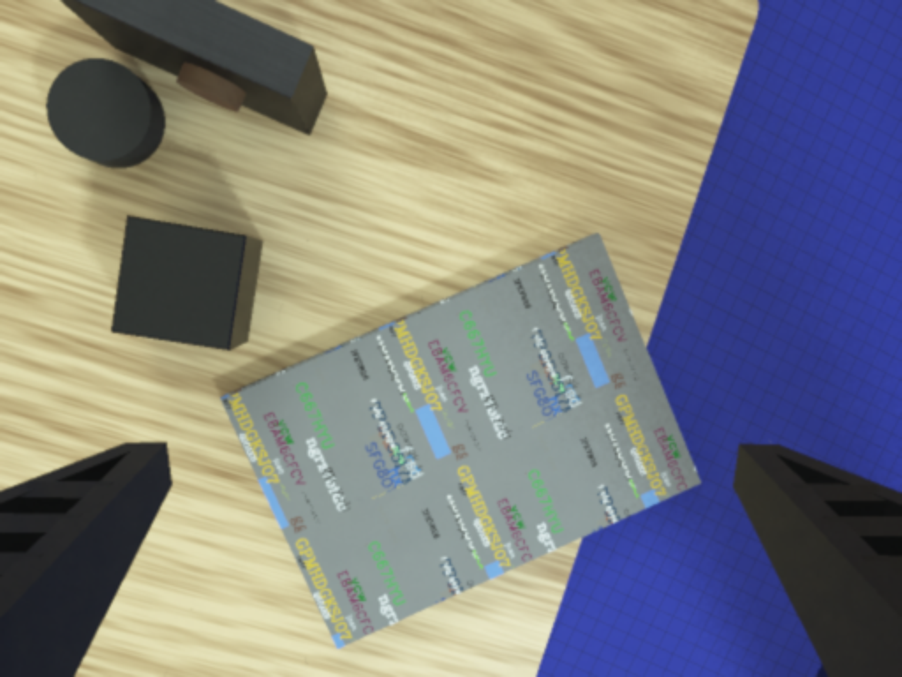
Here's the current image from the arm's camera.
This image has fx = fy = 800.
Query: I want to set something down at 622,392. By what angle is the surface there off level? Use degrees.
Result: 0
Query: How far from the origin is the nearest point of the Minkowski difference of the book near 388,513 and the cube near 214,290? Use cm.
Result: 1.8
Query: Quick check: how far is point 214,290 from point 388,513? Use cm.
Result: 12.9
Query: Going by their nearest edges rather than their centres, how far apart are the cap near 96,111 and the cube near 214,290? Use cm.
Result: 2.7
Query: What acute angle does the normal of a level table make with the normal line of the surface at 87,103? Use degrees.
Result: 0
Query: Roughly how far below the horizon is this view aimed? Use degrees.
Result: 84
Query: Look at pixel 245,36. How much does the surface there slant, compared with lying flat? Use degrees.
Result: 0
